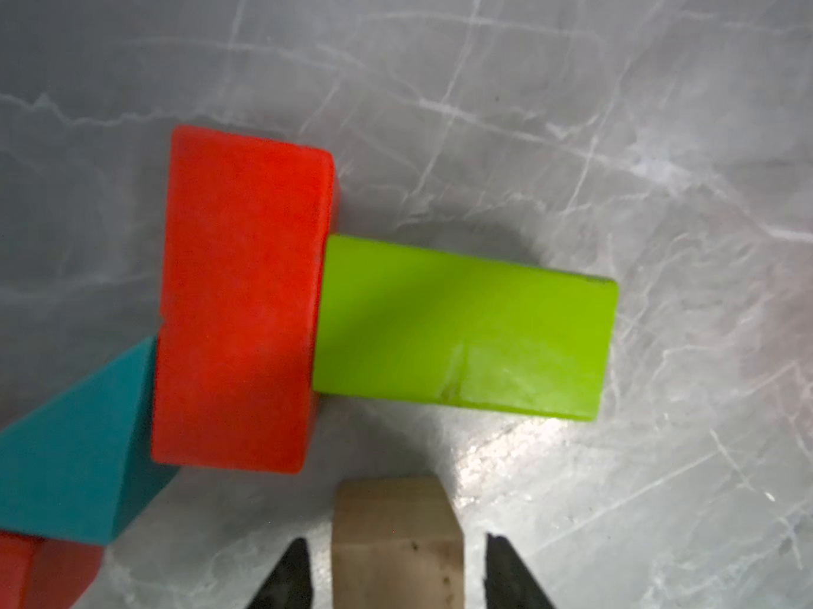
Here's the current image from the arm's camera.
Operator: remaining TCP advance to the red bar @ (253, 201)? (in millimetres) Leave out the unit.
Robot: 13
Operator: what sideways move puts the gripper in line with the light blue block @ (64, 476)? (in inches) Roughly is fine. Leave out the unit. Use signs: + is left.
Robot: 3
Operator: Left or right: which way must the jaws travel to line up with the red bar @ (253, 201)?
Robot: left
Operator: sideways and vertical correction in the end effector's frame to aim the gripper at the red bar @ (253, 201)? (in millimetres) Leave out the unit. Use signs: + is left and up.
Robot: [29, 75]
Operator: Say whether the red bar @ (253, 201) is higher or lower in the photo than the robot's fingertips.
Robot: higher
